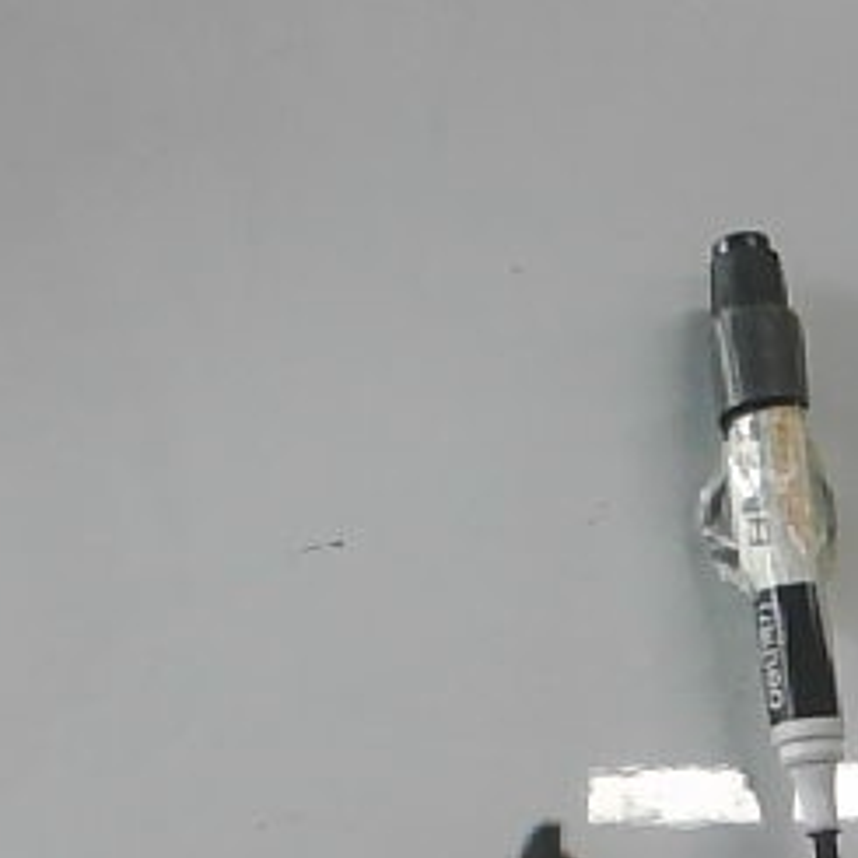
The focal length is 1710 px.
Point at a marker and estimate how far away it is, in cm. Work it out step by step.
Position in the image: (765, 509)
Opposite edges: (753, 231), (778, 753)
Size in pixels = √((778 - 753)² + (753 - 231)²) = 523 px
Real size ≈ 11.2 cm
Distance from the camera = focal length · real size / size in pixels = 1710 · 11.2 / 523 = 36.6 cm
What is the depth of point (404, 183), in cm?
39.2
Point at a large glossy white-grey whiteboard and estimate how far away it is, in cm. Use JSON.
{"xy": [50, 439], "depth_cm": 38.1}
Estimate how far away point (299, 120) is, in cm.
39.5
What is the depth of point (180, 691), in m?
0.372
